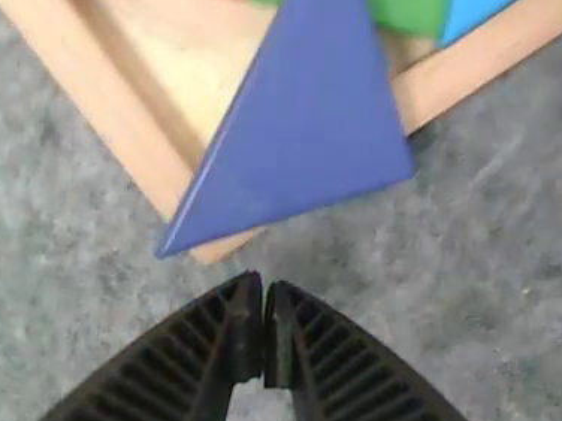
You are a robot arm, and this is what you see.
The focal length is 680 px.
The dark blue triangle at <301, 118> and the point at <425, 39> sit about 31 millimetres from each other.
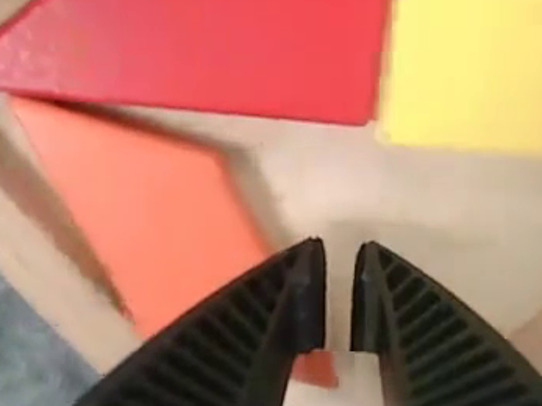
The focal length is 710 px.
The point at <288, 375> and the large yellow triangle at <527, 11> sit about 71 millimetres from each other.
